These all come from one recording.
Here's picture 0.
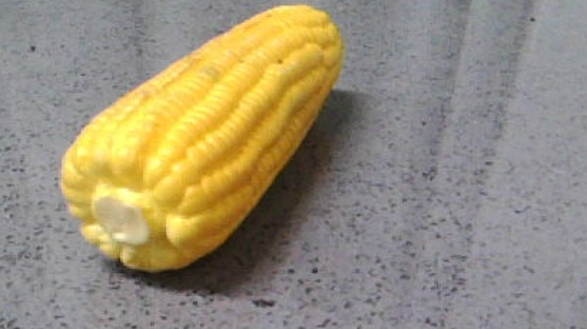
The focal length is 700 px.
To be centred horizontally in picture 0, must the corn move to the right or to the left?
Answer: Right
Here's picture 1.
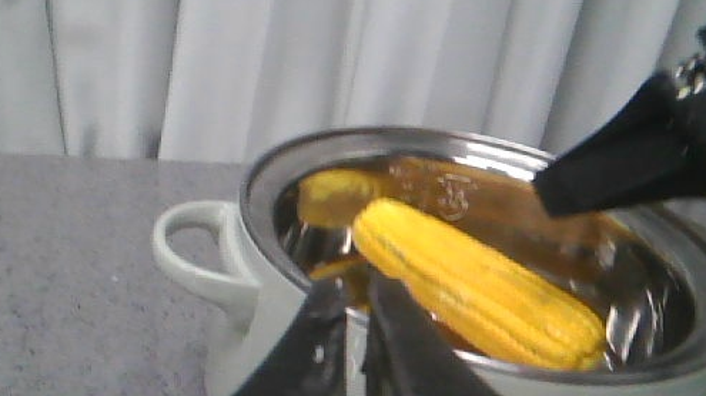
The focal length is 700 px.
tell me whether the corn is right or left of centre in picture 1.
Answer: Right
